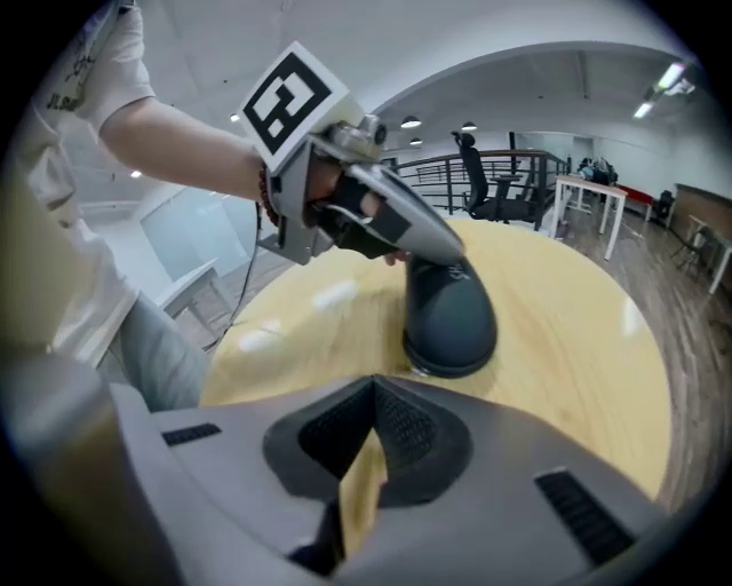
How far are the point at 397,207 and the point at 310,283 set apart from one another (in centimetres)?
22.5

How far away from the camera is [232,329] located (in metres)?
0.240

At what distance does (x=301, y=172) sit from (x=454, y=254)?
13.3 cm

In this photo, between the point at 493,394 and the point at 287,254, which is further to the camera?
the point at 287,254

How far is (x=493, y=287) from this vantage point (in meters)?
0.184

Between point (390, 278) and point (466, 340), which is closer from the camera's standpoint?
point (466, 340)

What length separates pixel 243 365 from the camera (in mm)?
173

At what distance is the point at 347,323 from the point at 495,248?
10.43 inches

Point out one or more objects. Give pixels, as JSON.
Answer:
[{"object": "dark glasses case", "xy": [447, 316]}]

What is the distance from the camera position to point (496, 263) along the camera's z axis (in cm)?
21.8

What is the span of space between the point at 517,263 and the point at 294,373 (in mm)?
316

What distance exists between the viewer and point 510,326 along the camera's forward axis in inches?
5.41

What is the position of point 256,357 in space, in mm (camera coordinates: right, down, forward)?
(-138, 84, 180)

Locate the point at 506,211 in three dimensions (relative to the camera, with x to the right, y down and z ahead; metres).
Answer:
(1.174, -0.675, 1.197)

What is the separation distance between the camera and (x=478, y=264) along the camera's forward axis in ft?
0.746

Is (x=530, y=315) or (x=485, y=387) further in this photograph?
(x=530, y=315)

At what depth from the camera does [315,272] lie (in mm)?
329

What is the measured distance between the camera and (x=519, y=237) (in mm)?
257
